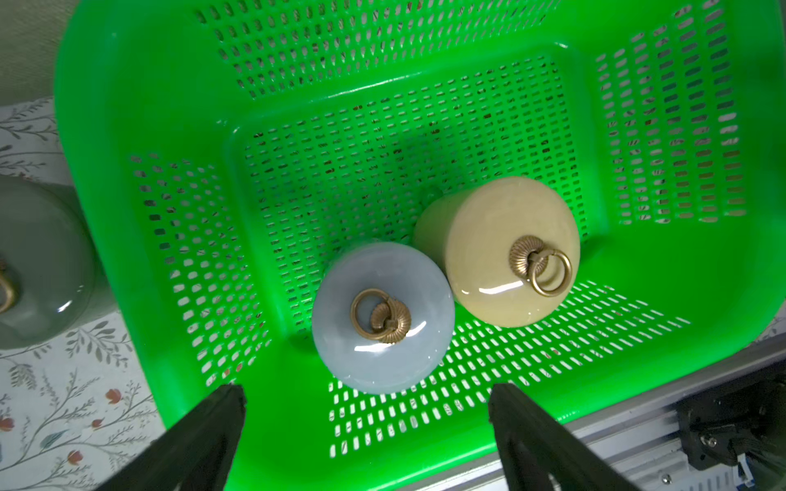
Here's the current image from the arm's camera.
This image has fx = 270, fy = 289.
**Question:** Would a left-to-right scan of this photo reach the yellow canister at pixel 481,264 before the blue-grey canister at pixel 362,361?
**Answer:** No

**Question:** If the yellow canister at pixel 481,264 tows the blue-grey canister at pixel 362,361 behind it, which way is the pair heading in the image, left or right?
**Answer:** Right

